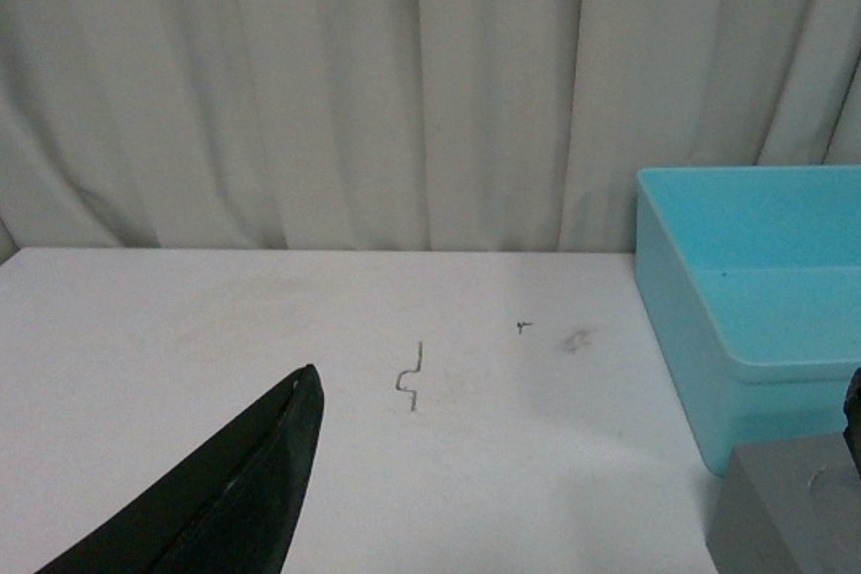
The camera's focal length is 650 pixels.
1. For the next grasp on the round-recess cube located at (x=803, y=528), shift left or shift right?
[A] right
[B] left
A
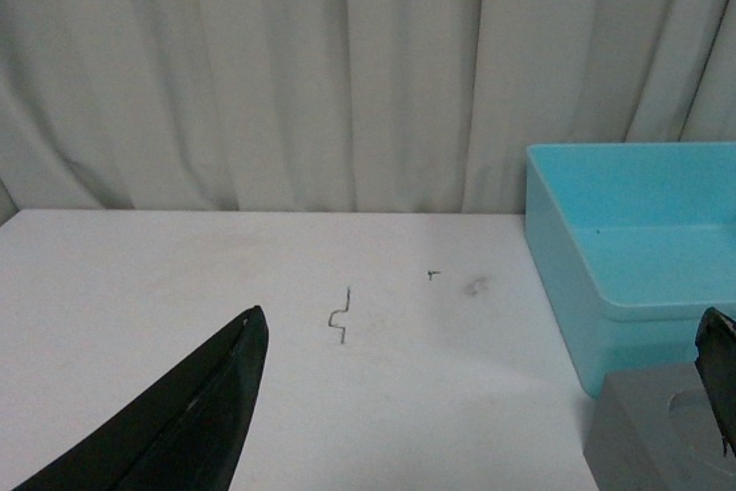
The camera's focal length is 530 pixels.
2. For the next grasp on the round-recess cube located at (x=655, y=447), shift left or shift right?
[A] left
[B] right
B
